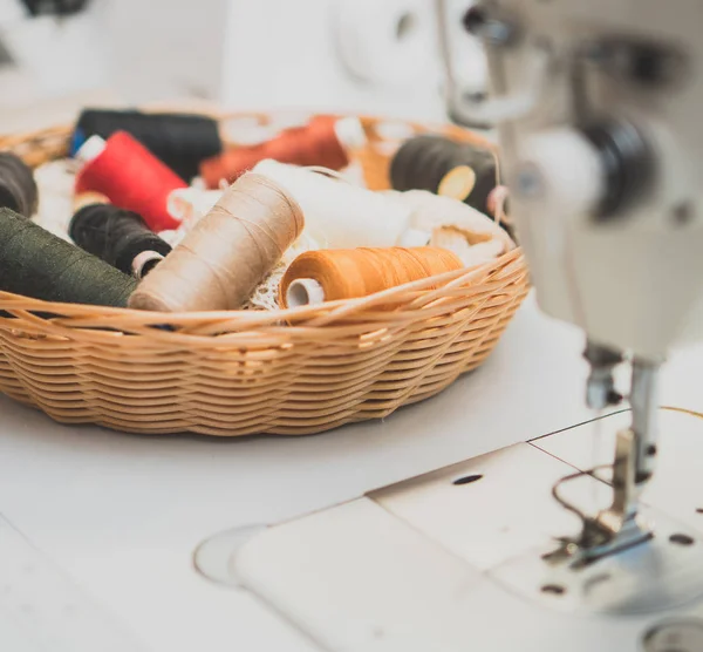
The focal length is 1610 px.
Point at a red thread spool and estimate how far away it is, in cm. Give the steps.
Location: (282, 151)
Edge pixels: (200, 170), (339, 138)
Size in the image = √((339 − 200)² + (170 − 138)²) = 143 px
Physical size ≈ 7.2 cm
Distance = focal length × physical size / size in the image = 1610 × 7.2 / 143 = 81.1 cm
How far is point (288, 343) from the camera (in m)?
0.598
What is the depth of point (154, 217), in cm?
76.2
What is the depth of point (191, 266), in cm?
62.1
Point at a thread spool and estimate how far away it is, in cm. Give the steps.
Location: (360, 272)
Edge pixels: (280, 286), (458, 258)
Size in the image = √((458 − 280)² + (286 − 258)²) = 180 px
Physical size ≈ 7.2 cm
Distance = focal length × physical size / size in the image = 1610 × 7.2 / 180 = 64.4 cm
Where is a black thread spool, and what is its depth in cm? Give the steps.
Location: (157, 135)
Edge pixels: (77, 121), (222, 147)
Size in the image = √((222 − 77)² + (147 − 121)²) = 147 px
Physical size ≈ 7.6 cm
Distance = focal length × physical size / size in the image = 1610 × 7.6 / 147 = 83.2 cm
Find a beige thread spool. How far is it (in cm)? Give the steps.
Location: (225, 251)
Edge pixels: (150, 310), (289, 196)
Size in the image = √((289 − 150)² + (310 − 196)²) = 180 px
Physical size ≈ 7.1 cm
Distance = focal length × physical size / size in the image = 1610 × 7.1 / 180 = 63.5 cm
